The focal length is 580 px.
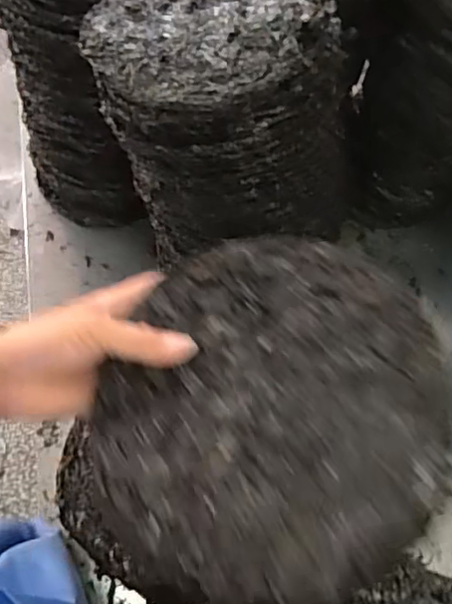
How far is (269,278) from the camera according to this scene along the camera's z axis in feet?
1.187

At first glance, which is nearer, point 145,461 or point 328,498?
point 328,498

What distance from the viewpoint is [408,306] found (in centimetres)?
33.1

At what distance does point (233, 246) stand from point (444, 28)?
0.354 m

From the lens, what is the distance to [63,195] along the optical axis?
2.629ft

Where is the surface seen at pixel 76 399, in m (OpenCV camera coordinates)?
(-0.089, 0.057, 0.359)

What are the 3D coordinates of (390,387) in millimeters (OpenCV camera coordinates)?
(88, 45, 309)

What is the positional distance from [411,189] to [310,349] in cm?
51.0

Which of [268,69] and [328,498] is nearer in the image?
[328,498]

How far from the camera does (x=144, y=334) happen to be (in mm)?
349

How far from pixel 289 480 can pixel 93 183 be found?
561 mm

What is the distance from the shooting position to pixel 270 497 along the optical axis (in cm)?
29.8

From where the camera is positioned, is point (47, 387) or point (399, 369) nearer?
point (399, 369)

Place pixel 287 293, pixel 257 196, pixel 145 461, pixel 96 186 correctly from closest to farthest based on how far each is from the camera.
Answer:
pixel 145 461 < pixel 287 293 < pixel 257 196 < pixel 96 186

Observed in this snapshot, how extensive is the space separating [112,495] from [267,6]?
36.3cm

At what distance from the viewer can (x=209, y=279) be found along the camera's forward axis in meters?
0.368

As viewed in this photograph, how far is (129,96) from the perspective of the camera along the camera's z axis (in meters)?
0.430

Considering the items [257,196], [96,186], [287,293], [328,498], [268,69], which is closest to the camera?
[328,498]

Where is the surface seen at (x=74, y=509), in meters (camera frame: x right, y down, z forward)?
(-0.136, 0.187, 0.551)

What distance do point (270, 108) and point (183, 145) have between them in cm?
7.4

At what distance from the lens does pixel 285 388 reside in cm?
32.6

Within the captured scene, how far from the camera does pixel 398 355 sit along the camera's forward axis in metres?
0.316

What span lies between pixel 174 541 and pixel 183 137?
0.282 meters
